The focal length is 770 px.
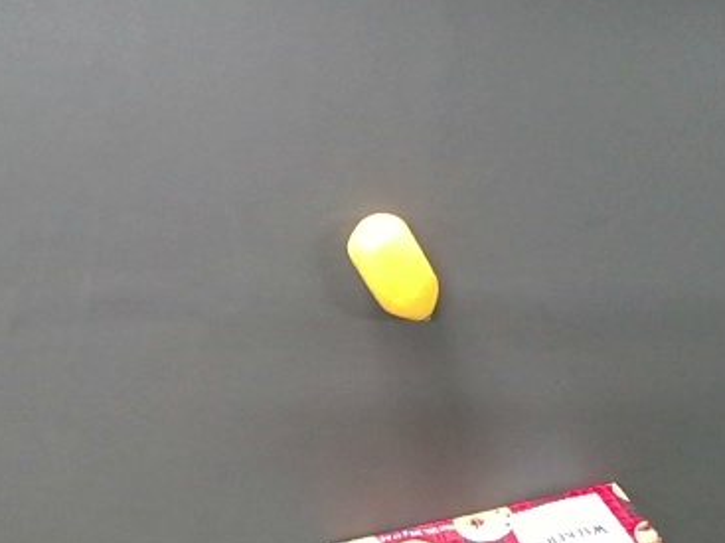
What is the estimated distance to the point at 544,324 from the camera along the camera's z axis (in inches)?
24.10

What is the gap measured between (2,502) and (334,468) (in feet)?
0.895

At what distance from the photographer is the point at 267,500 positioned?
61.2 centimetres

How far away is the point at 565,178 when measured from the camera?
1.952ft

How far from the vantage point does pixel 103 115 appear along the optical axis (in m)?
0.548

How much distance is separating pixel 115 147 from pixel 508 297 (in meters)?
0.318

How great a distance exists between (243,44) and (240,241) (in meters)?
0.142

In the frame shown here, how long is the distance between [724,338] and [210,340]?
40.2cm

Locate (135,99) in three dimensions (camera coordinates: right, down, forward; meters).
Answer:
(-0.166, -0.125, 0.548)

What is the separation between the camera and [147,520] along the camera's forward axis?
0.604 metres

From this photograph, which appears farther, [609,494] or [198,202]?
[609,494]

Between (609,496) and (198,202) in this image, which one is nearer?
(198,202)

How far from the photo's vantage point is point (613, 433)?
0.632 m

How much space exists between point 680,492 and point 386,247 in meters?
0.329

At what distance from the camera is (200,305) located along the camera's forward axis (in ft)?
1.903

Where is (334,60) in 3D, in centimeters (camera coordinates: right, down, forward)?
(-2.1, -15.1, 55.9)

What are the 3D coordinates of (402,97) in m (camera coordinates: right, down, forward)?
(0.027, -0.126, 0.570)

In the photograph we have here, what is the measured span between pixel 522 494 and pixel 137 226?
0.375 m

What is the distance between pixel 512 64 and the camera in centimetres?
57.5

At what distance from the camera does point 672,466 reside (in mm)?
644
